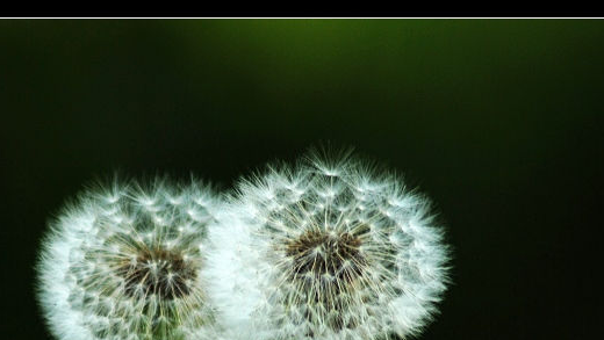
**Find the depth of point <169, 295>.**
0.283 meters

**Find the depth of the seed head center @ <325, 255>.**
0.273 meters

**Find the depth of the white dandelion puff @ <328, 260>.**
0.273 meters

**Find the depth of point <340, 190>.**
0.282 meters

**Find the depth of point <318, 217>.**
0.279 meters

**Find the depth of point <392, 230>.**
0.278 meters

